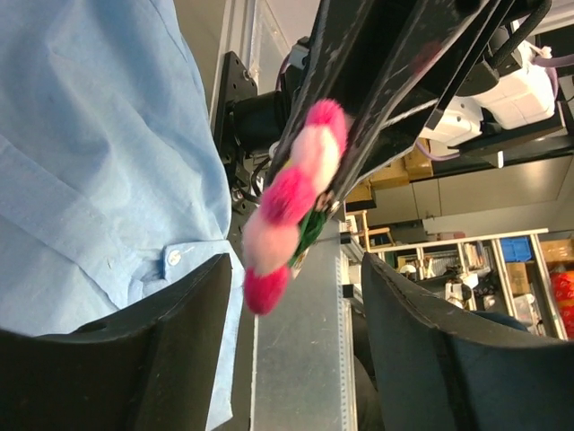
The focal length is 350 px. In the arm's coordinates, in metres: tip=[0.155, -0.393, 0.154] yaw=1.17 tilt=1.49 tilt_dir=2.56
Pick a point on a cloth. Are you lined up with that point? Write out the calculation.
Cloth: at (117, 204)
Going straight down, the gripper lands at: (99, 292)
Offset right in the image ≈ -0.005 m (measured in the arm's xy plane; from this camera angle, the point appears right of the landing spot)
Offset up in the image ≈ 0.055 m
Image right, in the arm's axes = (cos(yaw), sin(yaw)) = (cos(1.17), sin(1.17)) = (0.390, 0.921)
Image up, in the arm's axes = (-sin(yaw), cos(yaw)) = (-0.921, 0.390)
Move = offset right × image right + offset up × image up = -0.005 × (0.390, 0.921) + 0.055 × (-0.921, 0.390) = (-0.053, 0.017) m
New position = tip + move = (0.155, -0.393) + (-0.053, 0.017) = (0.102, -0.376) m
Distance to move = √((-0.053)² + 0.017²) = 0.056 m
Lined up (within 0.02 m)? 0.056 ≥ 0.02, so no
